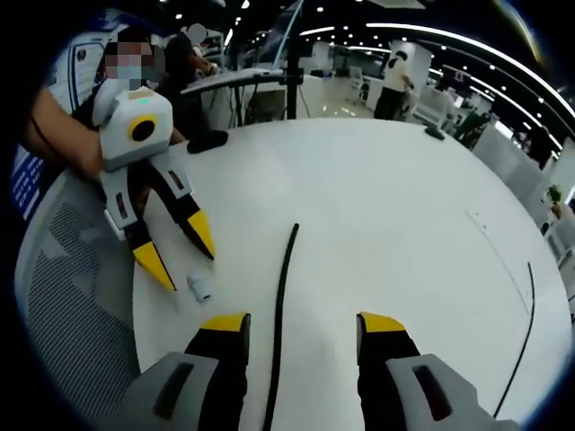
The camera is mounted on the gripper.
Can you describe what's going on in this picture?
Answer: A wide, fisheye view looks over a white table, with a pair of yellow-tipped gripper fingers at the bottom edge. On the left, someone holds a similar white gripper with yellow tips near a small pale object, and thin dark strips lie on the tabletop. Behind the table is a busy indoor space with bright ceiling lights and other people.
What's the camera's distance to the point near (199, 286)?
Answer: 176 mm
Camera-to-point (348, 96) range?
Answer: 3665 mm
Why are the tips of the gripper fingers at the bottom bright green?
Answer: They're yellow, not green.
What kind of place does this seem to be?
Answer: It looks like a large, open indoor workspace with a dark ceiling and bright strip lights.
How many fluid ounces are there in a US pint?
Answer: There are 16 US fluid ounces in a US pint.
